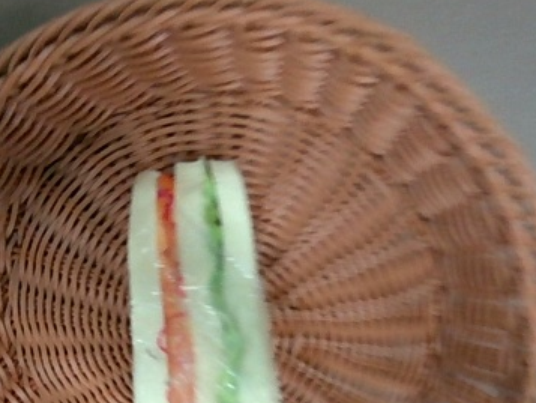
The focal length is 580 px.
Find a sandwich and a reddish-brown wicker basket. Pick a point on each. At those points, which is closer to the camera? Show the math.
Sandwich: at (201, 364), depth ≈ 20.7 cm
Reddish-brown wicker basket: at (415, 259), depth ≈ 27.4 cm
Comparison: 20.7 < 27.4
Closer: sandwich
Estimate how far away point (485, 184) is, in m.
0.225
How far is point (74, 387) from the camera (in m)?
0.304
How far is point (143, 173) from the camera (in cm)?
26.1
